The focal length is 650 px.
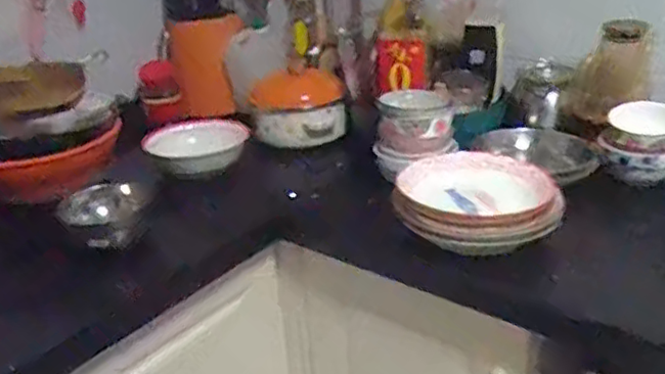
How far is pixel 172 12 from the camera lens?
122.3 centimetres

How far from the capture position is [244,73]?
1.276 meters

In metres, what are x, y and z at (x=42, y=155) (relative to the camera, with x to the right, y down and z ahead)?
(-0.420, -0.045, 0.937)

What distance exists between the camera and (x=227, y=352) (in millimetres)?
1003

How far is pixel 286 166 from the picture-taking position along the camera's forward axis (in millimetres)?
1167

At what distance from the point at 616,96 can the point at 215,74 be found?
2.519 ft

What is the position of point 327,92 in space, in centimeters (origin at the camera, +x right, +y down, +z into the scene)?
(-0.8, -17.0, 116.2)

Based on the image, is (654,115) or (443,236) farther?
(654,115)

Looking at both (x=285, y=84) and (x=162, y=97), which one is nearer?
(x=285, y=84)

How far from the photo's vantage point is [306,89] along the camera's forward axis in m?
1.155

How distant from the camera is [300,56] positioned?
1237mm

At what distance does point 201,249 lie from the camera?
1116 millimetres

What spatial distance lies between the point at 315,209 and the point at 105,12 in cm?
50.6

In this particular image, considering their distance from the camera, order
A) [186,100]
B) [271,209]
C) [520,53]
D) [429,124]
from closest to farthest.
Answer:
[429,124]
[520,53]
[271,209]
[186,100]

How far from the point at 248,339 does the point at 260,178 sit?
28.9 centimetres

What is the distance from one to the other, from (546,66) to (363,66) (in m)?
0.303

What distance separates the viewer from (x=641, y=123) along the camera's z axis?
92.4 cm

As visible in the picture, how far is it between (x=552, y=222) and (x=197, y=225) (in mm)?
604

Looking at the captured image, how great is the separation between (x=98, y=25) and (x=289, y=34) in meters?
0.365

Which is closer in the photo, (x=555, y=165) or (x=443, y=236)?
(x=443, y=236)

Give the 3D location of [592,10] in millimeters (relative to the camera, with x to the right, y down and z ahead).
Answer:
(415, -282, 1033)

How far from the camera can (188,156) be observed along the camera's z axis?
3.558 ft

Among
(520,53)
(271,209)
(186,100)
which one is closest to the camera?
(520,53)
